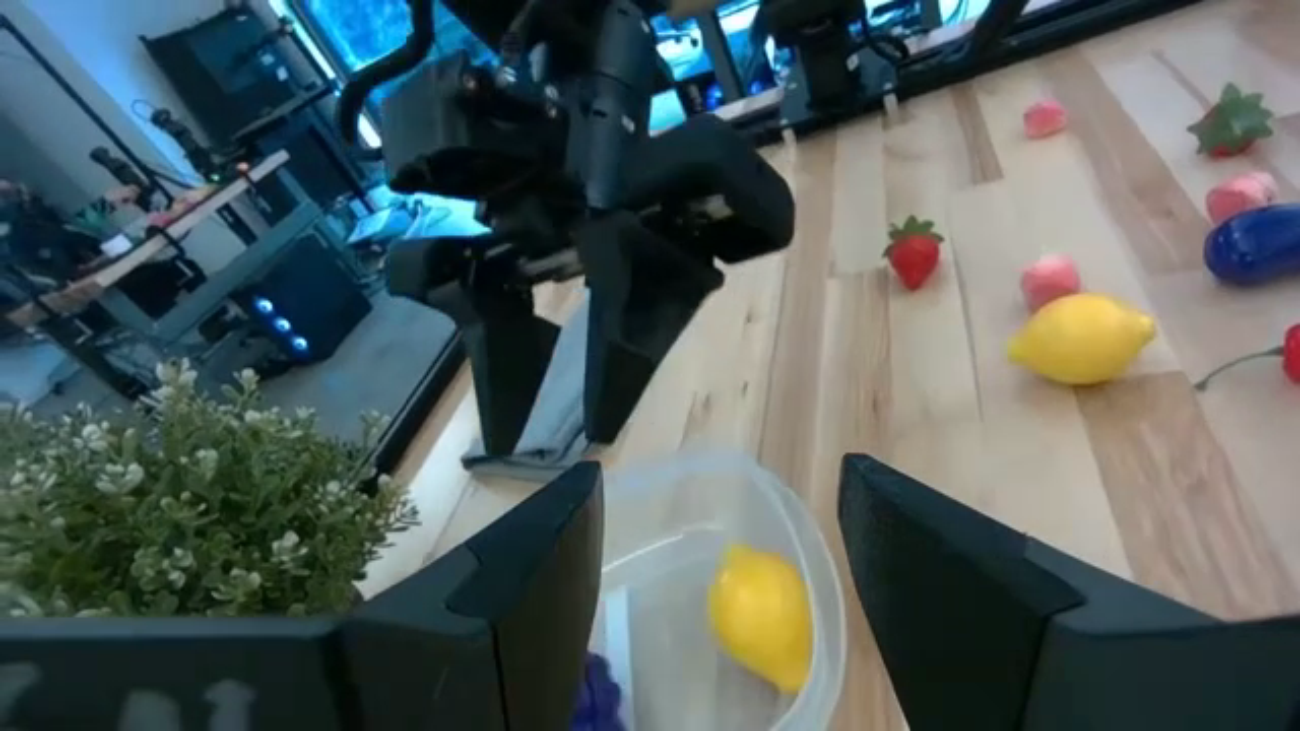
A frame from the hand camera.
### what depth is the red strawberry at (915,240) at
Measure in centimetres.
43.4 centimetres

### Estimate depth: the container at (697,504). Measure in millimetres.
379 millimetres

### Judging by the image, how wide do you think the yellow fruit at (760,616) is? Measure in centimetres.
4.2 centimetres

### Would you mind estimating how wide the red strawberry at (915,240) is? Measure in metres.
0.035 metres

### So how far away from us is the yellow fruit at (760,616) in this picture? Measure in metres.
0.263 metres

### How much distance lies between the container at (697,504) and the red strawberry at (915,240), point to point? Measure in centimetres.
22.7 centimetres

